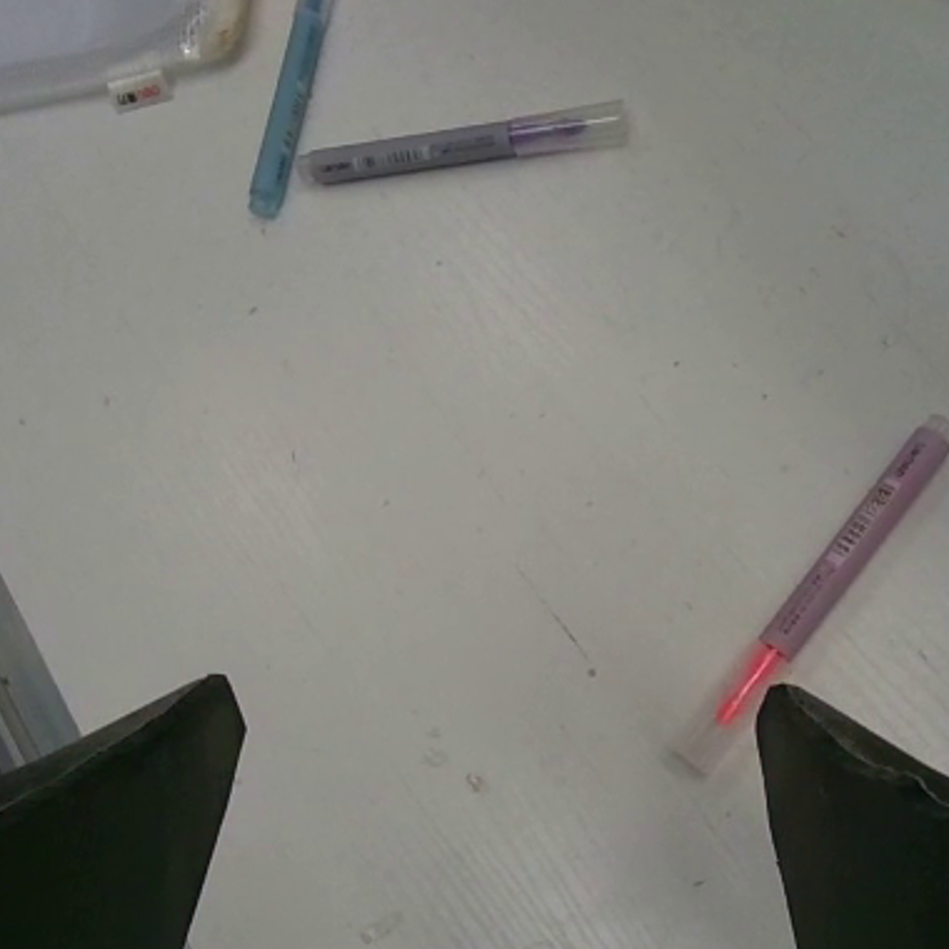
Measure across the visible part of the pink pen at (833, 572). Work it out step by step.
True size ≈ 12.2 cm
Edge pixels: (686, 766), (948, 422)
Size in pixels = √((948 − 686)² + (766 − 422)²) = 432 px
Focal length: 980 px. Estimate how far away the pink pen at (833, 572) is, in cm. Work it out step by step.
Distance from the camera = focal length × true size ÷ size in pixels = 980 × 12.2 ÷ 432 = 27.7 cm
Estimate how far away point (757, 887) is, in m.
0.266
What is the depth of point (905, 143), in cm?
30.1
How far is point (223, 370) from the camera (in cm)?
35.1
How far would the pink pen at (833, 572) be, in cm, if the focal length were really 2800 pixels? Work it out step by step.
Distance from the camera = focal length × true size ÷ size in pixels = 2800 × 12.2 ÷ 432 = 79.1 cm
